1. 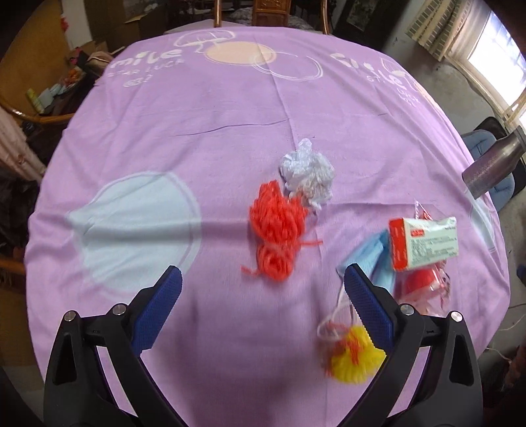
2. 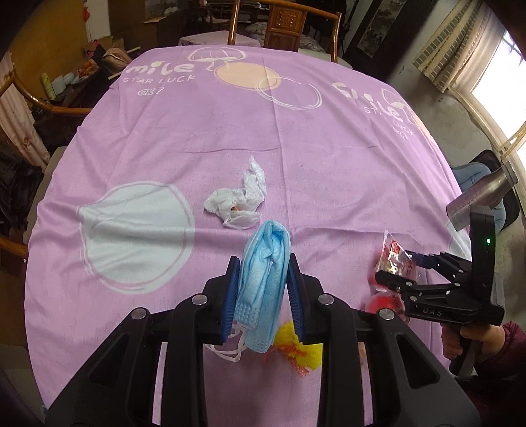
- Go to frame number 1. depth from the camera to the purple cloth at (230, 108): 24.5 cm
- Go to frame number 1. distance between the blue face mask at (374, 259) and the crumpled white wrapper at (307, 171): 9.5 cm
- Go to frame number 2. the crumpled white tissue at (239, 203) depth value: 20.2 cm
